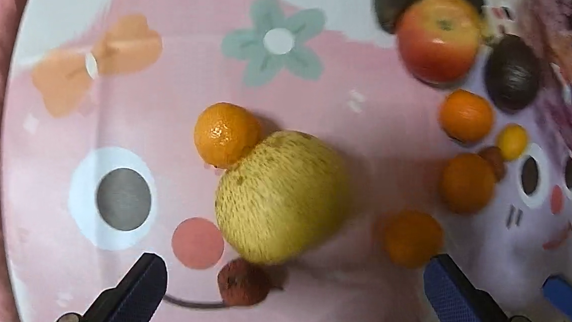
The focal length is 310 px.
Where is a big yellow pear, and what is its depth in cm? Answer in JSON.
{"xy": [281, 198], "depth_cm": 13.4}
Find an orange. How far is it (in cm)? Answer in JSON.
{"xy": [225, 141], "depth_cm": 15.9}
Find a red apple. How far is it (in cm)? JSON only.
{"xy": [438, 38], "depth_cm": 17.5}
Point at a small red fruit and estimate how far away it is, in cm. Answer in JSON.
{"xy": [242, 282], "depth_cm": 16.6}
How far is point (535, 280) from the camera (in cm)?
24.1
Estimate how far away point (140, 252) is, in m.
0.18
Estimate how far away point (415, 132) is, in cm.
21.9
